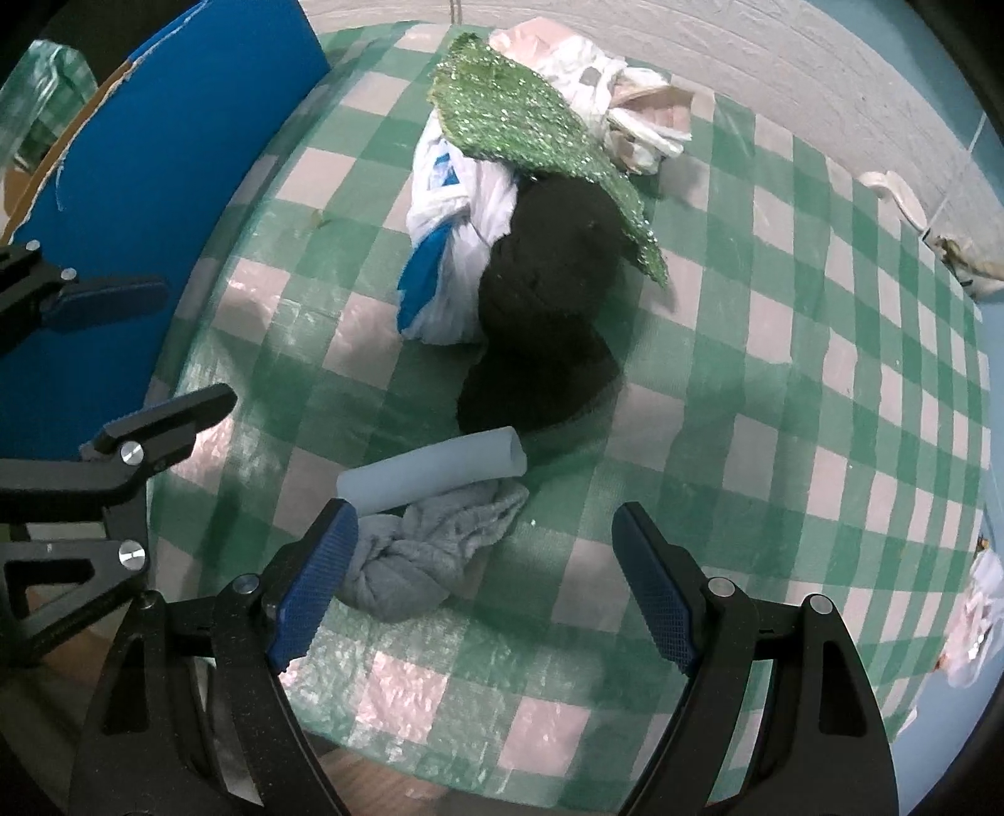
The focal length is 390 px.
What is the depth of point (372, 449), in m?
0.149
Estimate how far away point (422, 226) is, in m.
0.130
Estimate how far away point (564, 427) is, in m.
0.150
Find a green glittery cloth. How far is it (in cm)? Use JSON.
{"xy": [527, 119], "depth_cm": 9.9}
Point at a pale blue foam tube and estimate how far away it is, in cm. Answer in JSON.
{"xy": [433, 473], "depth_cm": 13.0}
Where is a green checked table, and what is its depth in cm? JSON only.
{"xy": [816, 439], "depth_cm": 14.5}
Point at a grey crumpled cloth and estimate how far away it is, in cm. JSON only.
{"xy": [427, 553], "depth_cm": 11.6}
